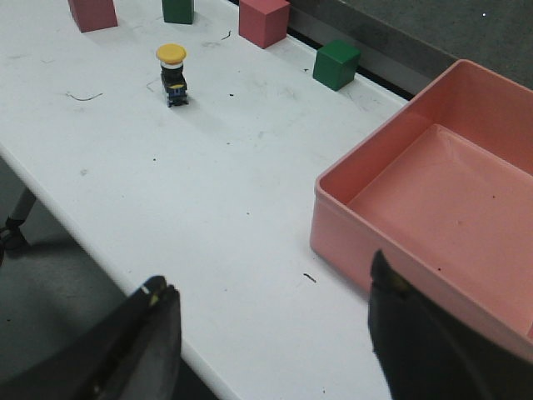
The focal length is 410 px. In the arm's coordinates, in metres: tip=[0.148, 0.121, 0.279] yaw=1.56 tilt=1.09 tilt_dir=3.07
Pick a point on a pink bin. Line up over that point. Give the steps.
Pink bin: pixel (434, 192)
Where the gripper would land: below the image
Gap right in the image ≈ 0.229 m
Gap up in the image ≈ 0.281 m
Image right, in the arm's axes = (cos(yaw), sin(yaw)) = (cos(1.56), sin(1.56)) = (0.011, 1.000)
Image up, in the arm's axes = (-sin(yaw), cos(yaw)) = (-1.000, 0.011)
Move = gap right * image right + gap up * image up = 0.229 * (0.011, 1.000) + 0.281 * (-1.000, 0.011) = (-0.278, 0.232) m
Goal = tip + move = (0.148, 0.121) + (-0.278, 0.232) = (-0.130, 0.353) m
Length of the move = sqrt((-0.278)^2 + 0.232^2) = 0.362 m
Lined up already (within 0.02 m)? 0.362 >= 0.02, so no
